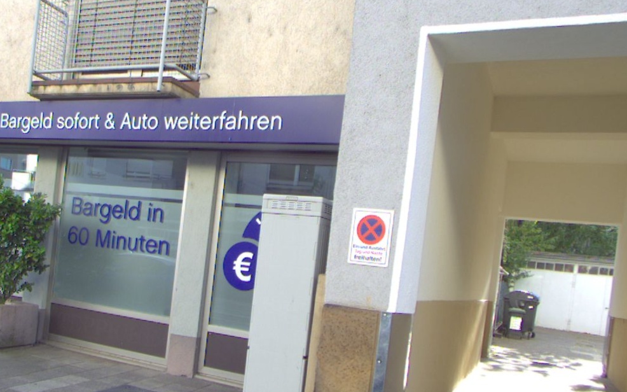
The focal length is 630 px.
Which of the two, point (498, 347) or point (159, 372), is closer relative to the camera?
point (159, 372)

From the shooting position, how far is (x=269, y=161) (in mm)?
6726

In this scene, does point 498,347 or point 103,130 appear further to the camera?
point 498,347

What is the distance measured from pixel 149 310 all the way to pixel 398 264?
11.4ft

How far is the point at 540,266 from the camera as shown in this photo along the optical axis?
34.7 metres

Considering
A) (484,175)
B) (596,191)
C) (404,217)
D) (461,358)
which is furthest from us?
(596,191)

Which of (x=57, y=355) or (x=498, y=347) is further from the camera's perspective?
(x=498, y=347)

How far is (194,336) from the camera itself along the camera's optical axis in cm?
663

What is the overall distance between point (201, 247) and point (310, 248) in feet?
7.16

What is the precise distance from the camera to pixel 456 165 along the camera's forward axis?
684 cm

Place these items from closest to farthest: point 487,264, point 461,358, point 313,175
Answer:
point 313,175 → point 461,358 → point 487,264

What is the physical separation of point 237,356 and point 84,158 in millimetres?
3395

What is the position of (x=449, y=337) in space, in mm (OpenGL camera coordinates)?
(1538, -1582, -7485)

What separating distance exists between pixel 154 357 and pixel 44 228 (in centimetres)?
194

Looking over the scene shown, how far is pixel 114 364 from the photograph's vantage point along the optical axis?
6736mm

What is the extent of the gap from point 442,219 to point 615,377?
838 centimetres

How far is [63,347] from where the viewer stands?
7172 mm

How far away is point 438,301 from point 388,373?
206 cm

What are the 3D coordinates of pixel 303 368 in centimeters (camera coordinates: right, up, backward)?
(-7, -129, -481)

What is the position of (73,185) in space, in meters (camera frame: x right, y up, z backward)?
(-3.09, 0.15, -7.79)

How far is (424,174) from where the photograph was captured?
16.0ft

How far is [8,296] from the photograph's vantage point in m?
6.93

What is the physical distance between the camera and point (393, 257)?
4679 millimetres
